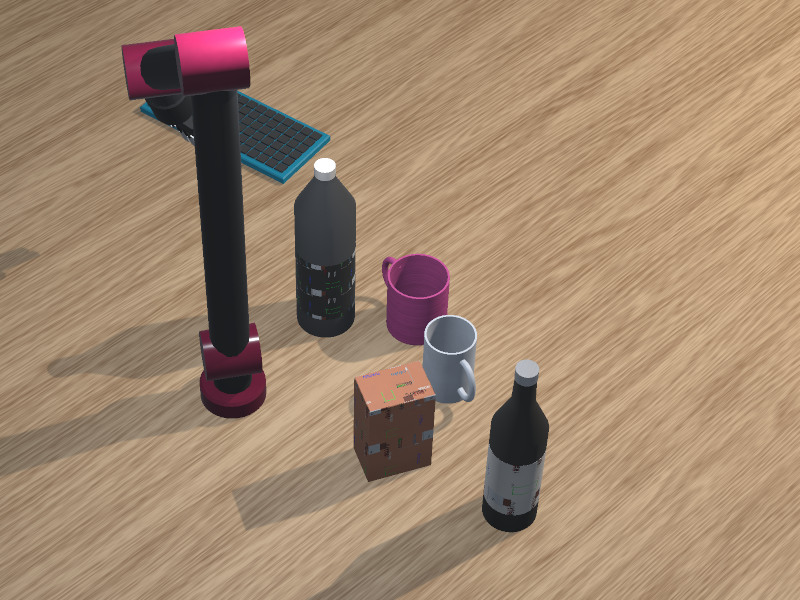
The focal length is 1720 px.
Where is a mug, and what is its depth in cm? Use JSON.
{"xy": [410, 284], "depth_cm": 260.1}
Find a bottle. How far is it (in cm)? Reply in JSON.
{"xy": [325, 253], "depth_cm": 244.4}
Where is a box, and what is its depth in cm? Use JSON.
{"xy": [393, 420], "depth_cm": 231.5}
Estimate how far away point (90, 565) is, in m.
2.294
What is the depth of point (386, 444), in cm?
234.9
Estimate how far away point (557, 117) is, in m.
2.927
